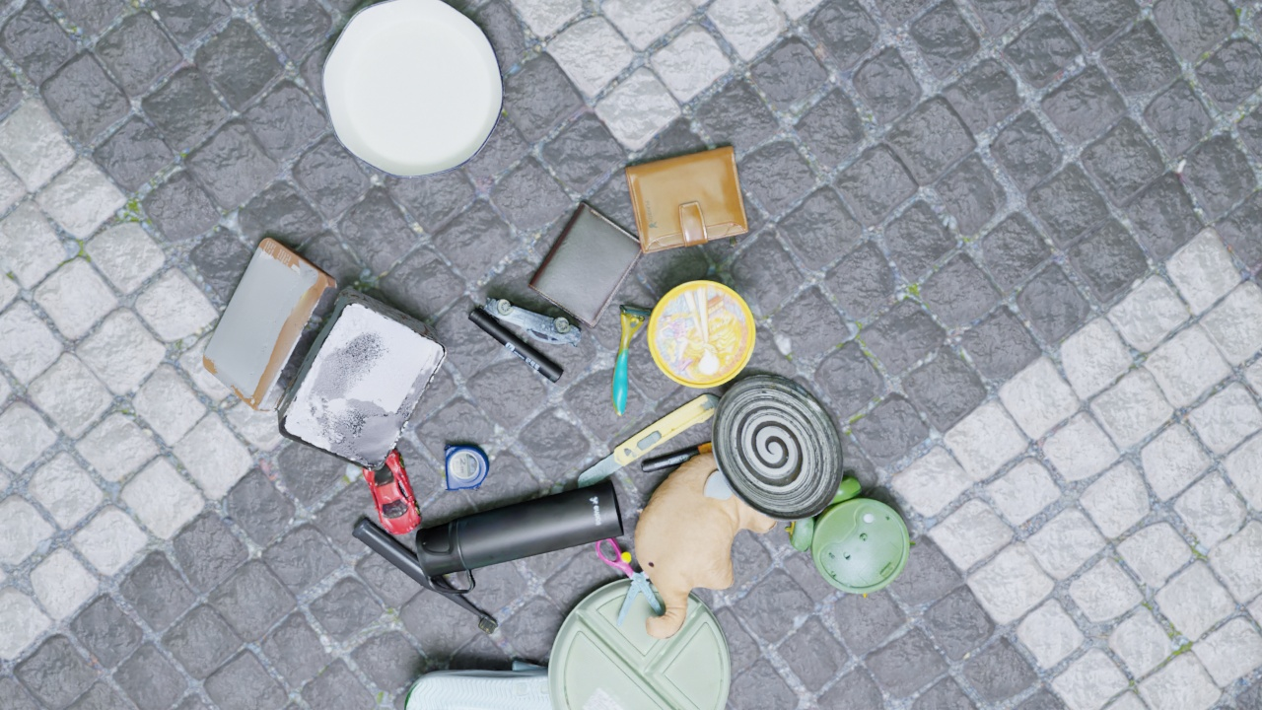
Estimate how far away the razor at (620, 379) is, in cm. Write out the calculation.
Edge pixels: (633, 305), (622, 415)
True span parallel to the image plane ≈ 13.2 cm
Apparent span = √((633 - 622)² + (415 - 305)²) = 111 px
Focal length ≈ 900 px
Distance = focal length · true span / apparent span = 900 · 13.2 / 111 = 107.0 cm
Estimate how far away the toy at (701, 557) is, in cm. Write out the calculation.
Edge pixels: (649, 635), (771, 518)
True span parallel to the image plane ≈ 20.1 cm
Apparent span = √((771 - 649)² + (635 - 518)²) = 169 px
Distance = focal length · true span / apparent span = 900 · 20.1 / 169 = 107.0 cm
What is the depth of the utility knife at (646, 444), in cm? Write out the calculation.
Edge pixels: (577, 480), (717, 399)
True span parallel to the image plane ≈ 19.8 cm
Apparent span = √((717 - 577)² + (480 - 399)²) = 162 px
Distance = focal length · true span / apparent span = 900 · 19.8 / 162 = 110.0 cm
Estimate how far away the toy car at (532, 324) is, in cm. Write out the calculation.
Edge pixels: (483, 306), (581, 337)
True span parallel to the image plane ≈ 12.2 cm
Apparent span = √((581 - 483)² + (337 - 306)²) = 103 px
Distance = focal length · true span / apparent span = 900 · 12.2 / 103 = 106.6 cm
